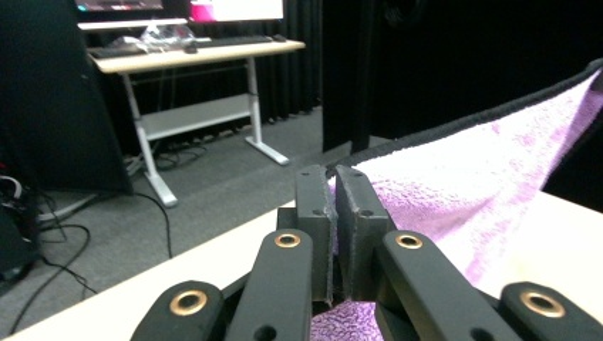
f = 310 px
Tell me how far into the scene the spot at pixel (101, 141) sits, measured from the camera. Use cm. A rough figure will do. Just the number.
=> 148
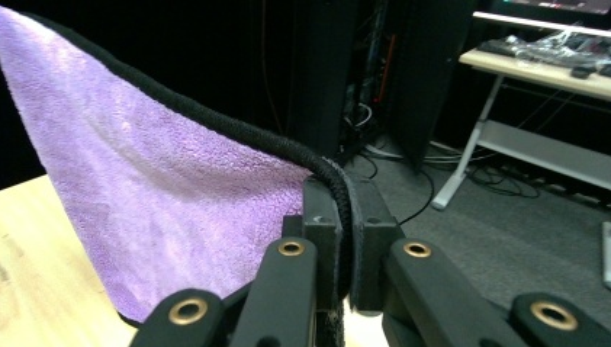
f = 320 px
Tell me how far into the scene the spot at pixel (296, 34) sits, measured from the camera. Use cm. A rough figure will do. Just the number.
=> 159
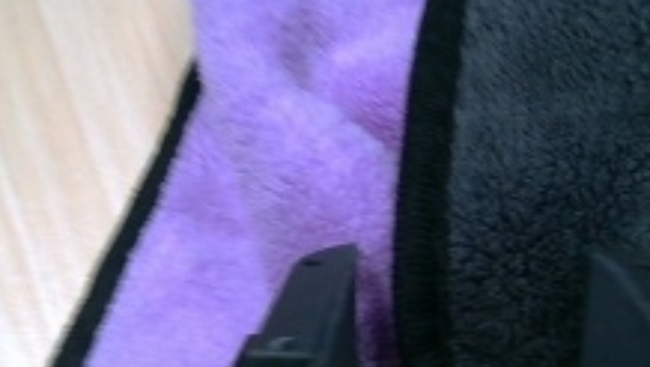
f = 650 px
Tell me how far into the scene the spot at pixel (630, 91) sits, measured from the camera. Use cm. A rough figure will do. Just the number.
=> 11
